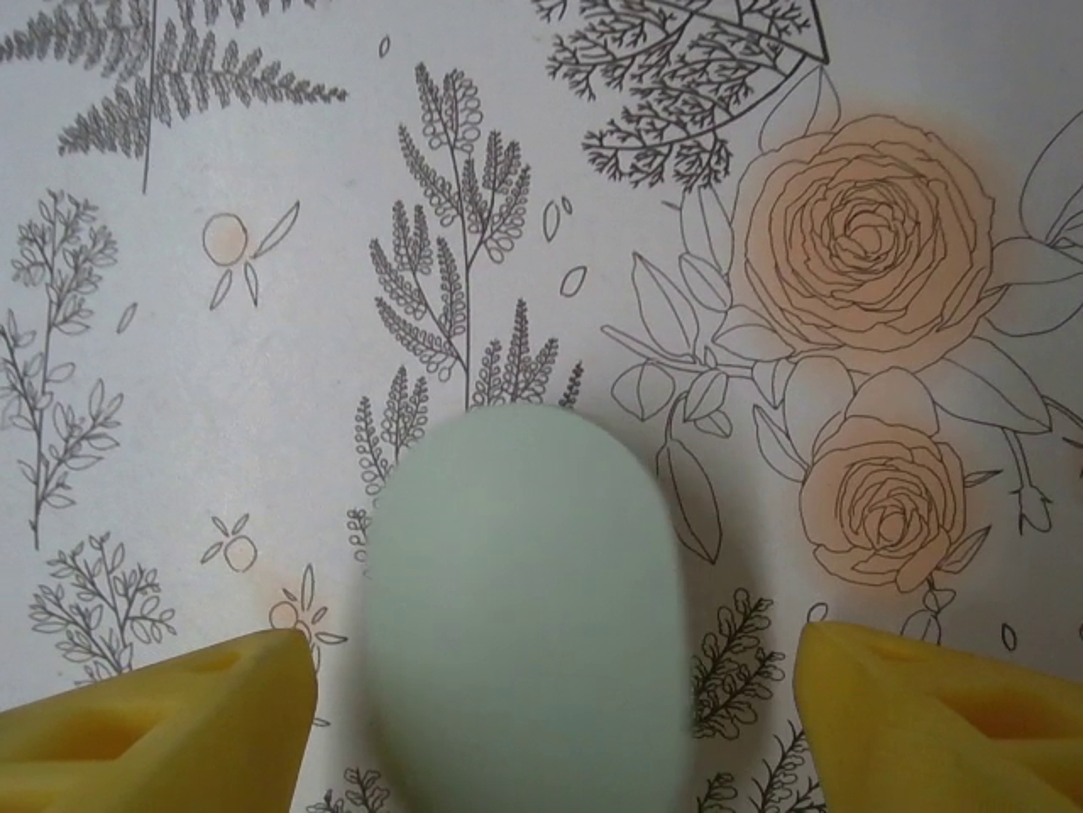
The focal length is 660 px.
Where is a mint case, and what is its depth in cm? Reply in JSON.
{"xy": [527, 593], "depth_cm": 9.7}
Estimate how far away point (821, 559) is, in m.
0.105
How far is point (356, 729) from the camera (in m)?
0.109
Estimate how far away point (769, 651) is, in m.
0.105
